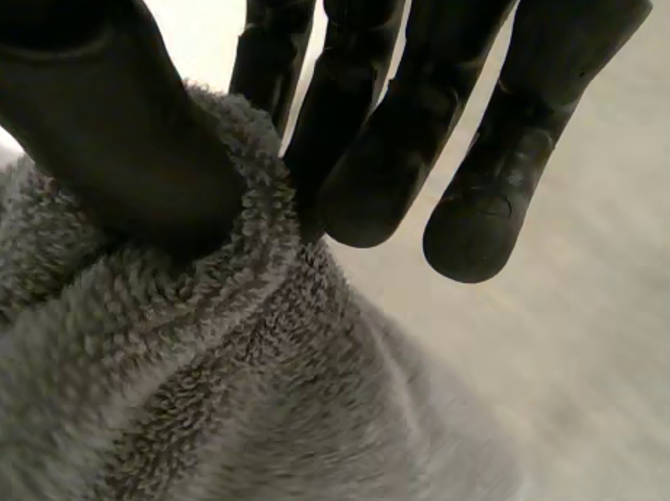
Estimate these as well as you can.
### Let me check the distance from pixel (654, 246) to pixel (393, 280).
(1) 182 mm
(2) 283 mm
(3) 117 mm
2

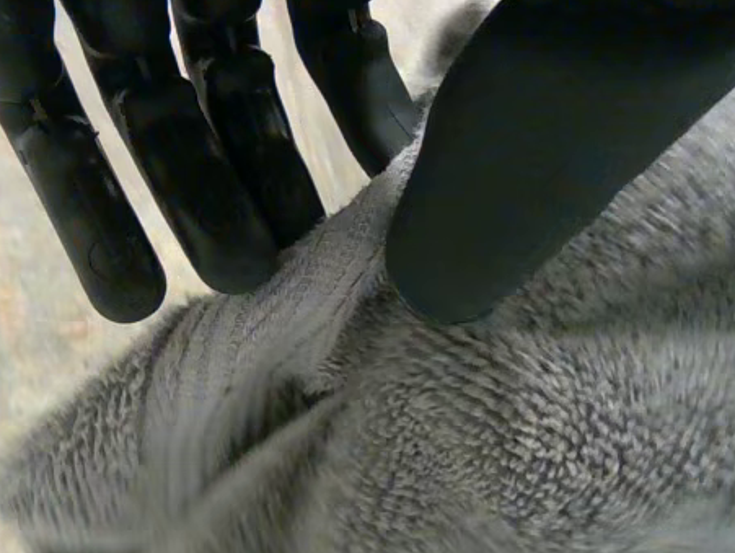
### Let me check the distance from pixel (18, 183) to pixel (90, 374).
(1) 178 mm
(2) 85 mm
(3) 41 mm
1

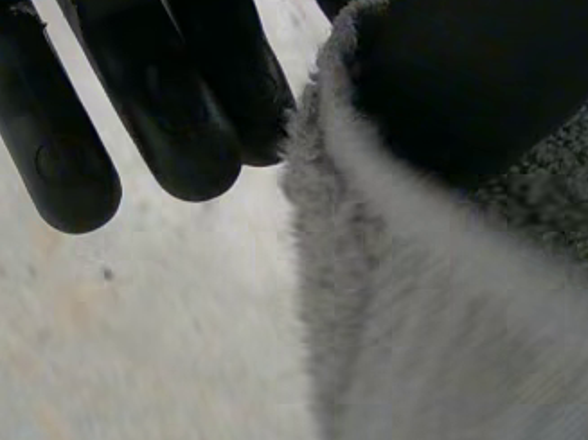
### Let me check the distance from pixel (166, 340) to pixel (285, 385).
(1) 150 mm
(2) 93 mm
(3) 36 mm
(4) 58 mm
2

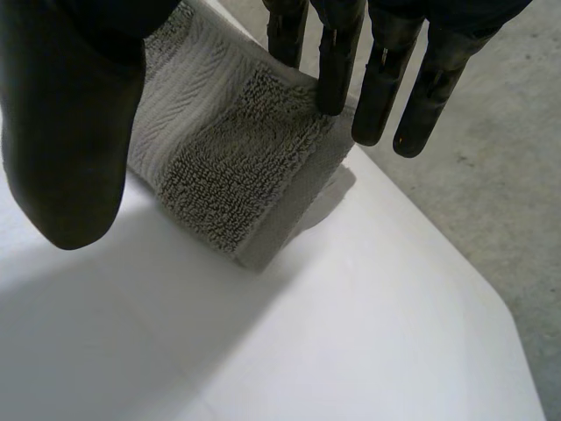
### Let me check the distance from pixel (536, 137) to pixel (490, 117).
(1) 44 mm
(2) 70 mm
2

